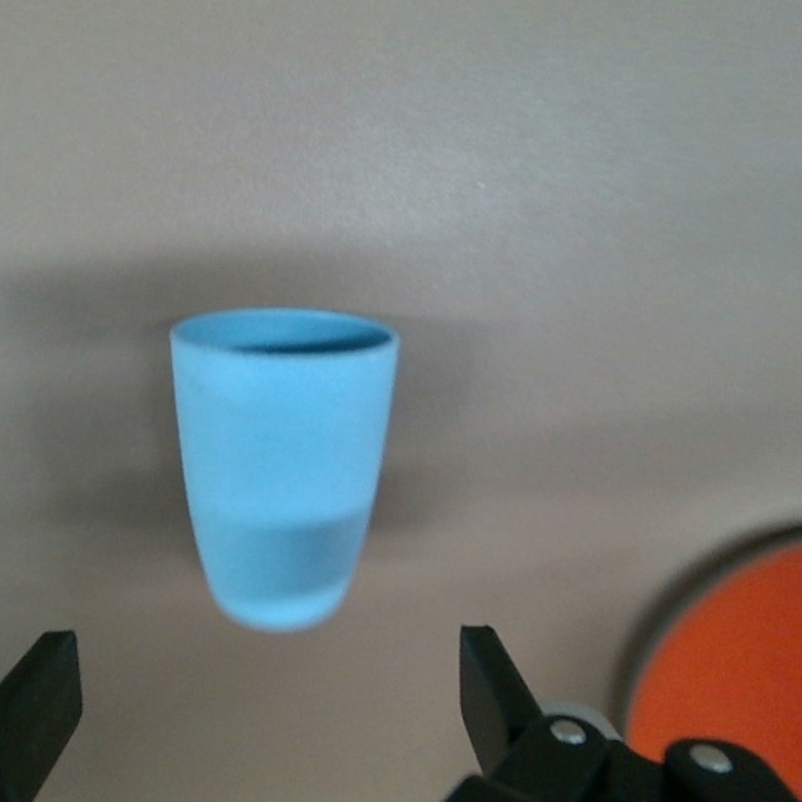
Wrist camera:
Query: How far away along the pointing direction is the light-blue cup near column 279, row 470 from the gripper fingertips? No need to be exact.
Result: Around 5 cm forward.
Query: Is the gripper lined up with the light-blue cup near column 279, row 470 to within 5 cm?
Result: yes
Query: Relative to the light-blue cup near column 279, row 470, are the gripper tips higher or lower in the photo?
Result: The gripper tips are lower in the photo.
